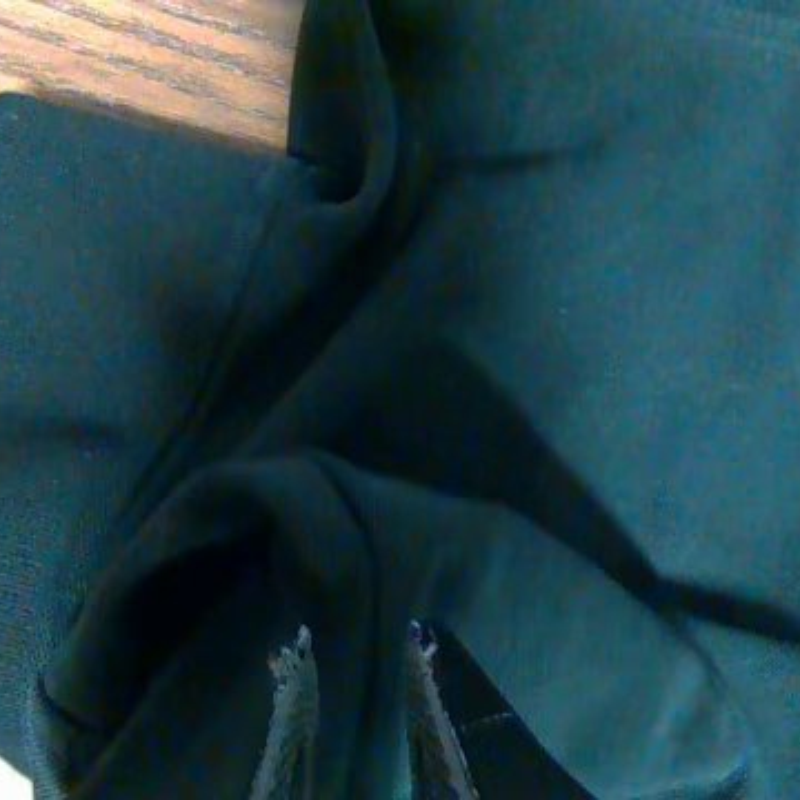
sideways move needed to align with the black fabric seen at <565, 370> in centimetres? Just the number. Count right as positive. 5.5
Project the fingertip-to-black fabric seen at <565, 370> vector onto the approach axis: how long is it in centimetres? Just the number. 10.4
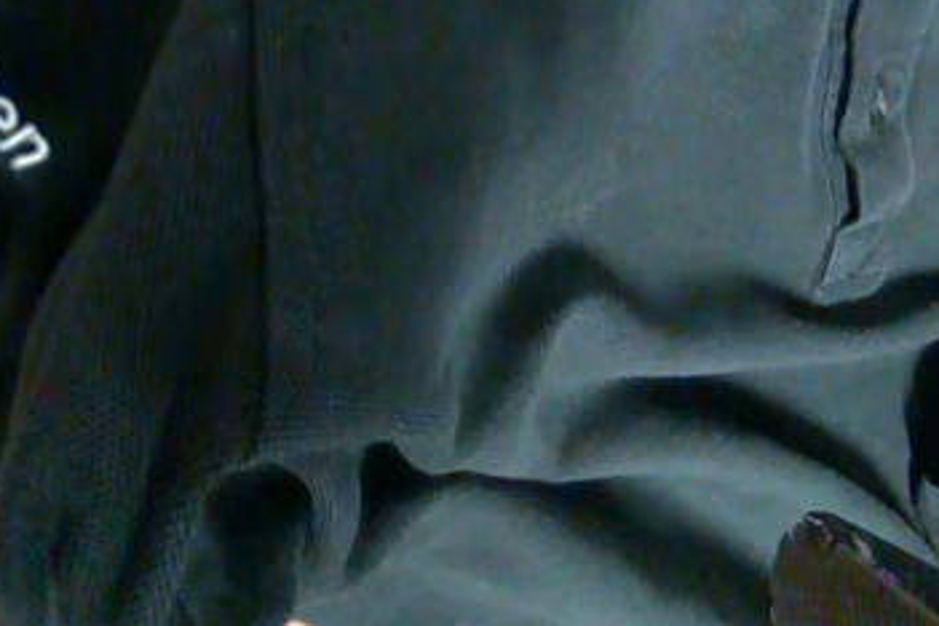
sideways move needed to align with the black fabric seen at <544, 255> in centimetres? Just the number. Count right as positive. 3.4
Project the fingertip-to-black fabric seen at <544, 255> vector onto the approach axis: how long is it in centimetres? Just the number. 8.4
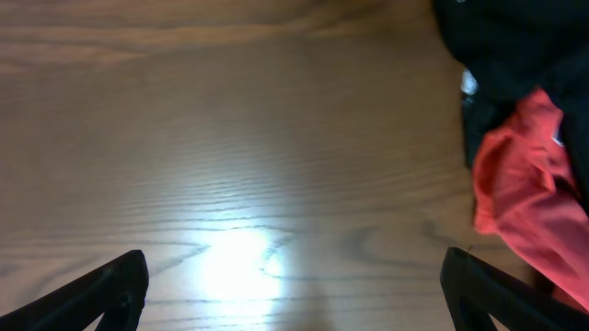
sideways move needed to align with the cloth seen at <528, 211> in centimetres? Just the number. Count right as positive. 18.9
Project the fingertip-to-cloth seen at <528, 211> vector onto the approach axis: how long is it in centimetres? Just the number. 12.9
